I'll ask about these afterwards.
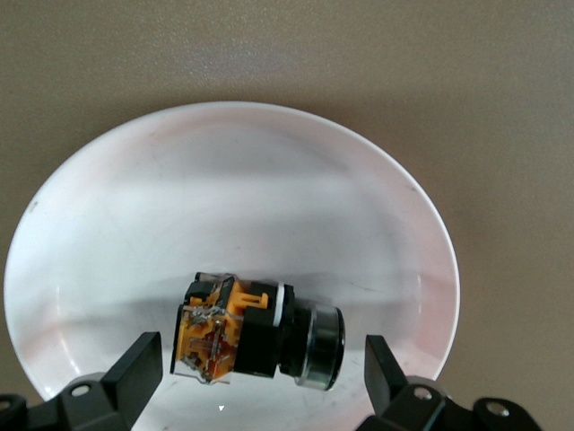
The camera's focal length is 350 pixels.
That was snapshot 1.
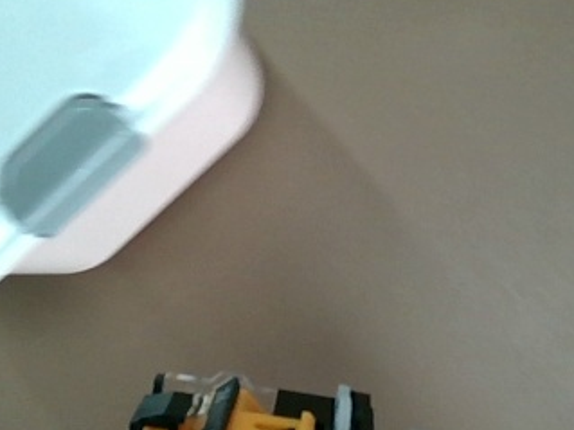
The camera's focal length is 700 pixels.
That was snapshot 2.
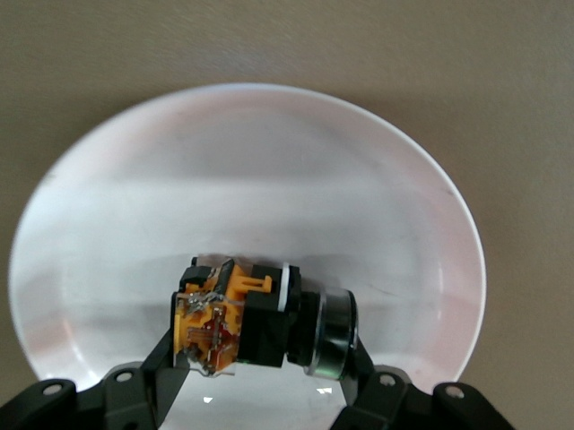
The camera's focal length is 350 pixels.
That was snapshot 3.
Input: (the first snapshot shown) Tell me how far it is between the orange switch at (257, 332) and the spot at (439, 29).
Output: ~5.2 inches
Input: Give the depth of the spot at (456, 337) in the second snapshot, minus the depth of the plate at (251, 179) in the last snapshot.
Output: 10.8 inches
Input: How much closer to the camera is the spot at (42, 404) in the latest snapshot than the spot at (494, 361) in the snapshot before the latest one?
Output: 11.9 inches
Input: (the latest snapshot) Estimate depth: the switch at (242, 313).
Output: ~4.7 inches
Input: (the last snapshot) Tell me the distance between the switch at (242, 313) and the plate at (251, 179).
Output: ~1.9 inches
